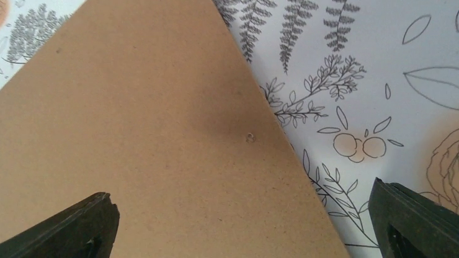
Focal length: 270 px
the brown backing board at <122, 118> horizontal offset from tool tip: 6.9 cm to the left
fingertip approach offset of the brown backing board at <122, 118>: 6.1 cm
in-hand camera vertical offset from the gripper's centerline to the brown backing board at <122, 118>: 0.3 cm up
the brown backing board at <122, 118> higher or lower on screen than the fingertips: higher
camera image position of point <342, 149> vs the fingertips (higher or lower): higher
